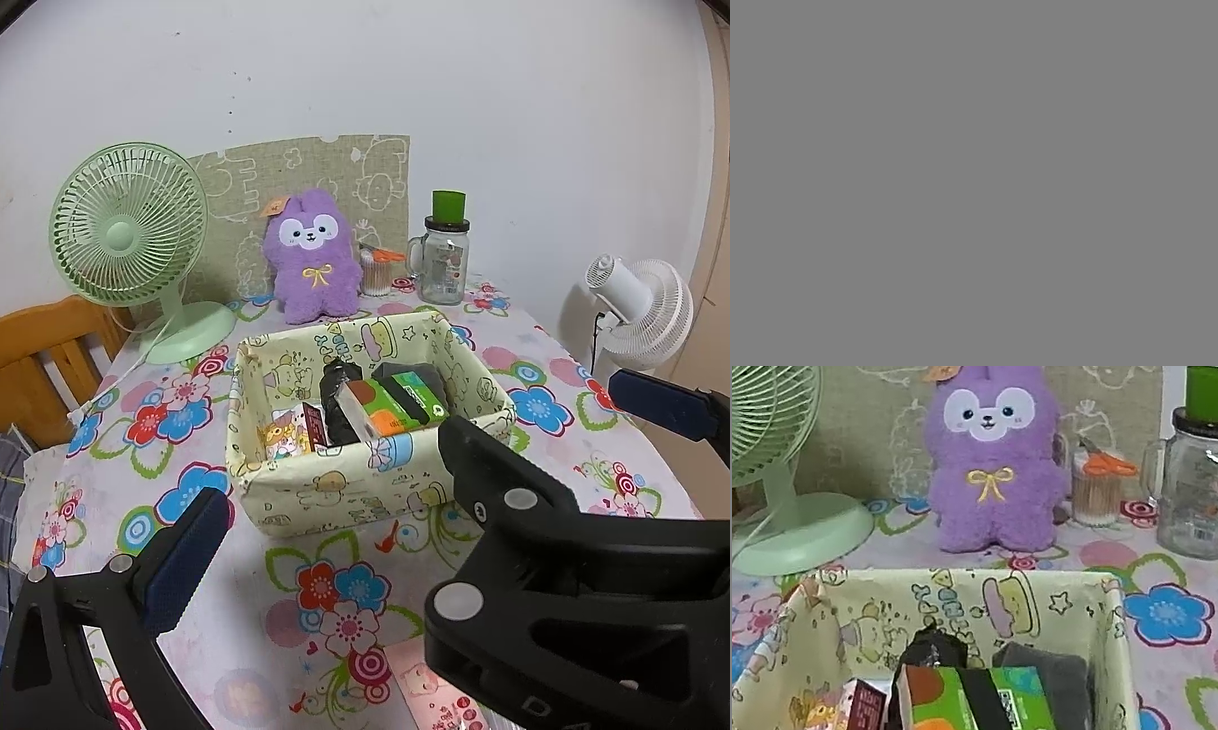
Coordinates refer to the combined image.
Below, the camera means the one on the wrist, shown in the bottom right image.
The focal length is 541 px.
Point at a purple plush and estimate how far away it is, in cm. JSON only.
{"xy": [996, 446], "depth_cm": 49.9}
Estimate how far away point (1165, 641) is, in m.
0.41
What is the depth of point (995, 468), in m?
0.50
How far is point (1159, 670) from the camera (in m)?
0.39
